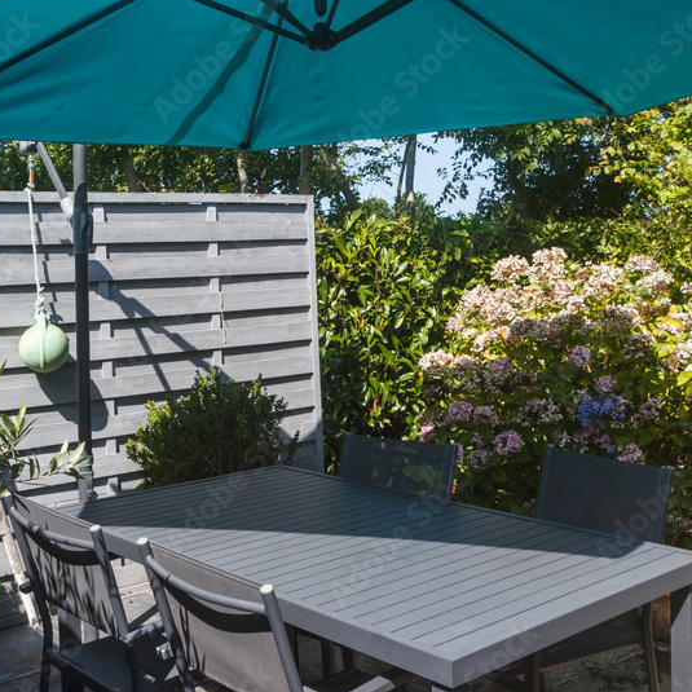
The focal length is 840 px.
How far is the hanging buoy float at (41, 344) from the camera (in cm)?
407.4
